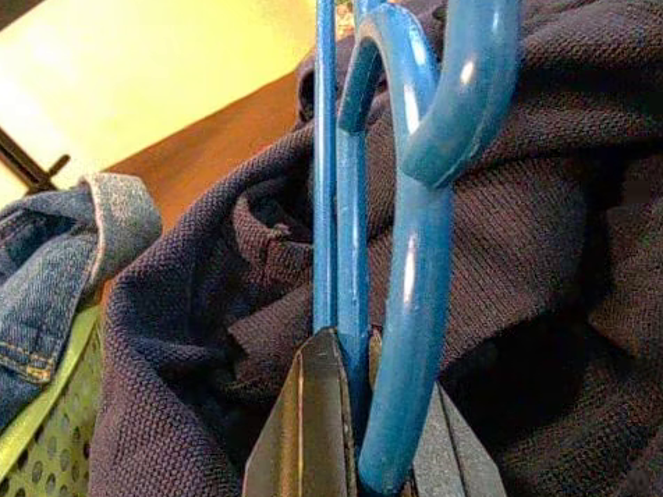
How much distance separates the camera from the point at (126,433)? 4.7 inches.
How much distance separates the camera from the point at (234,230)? 6.4 inches.
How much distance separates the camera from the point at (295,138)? 6.7 inches.
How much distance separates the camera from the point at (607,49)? 4.8 inches.
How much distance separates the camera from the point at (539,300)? 4.7 inches.
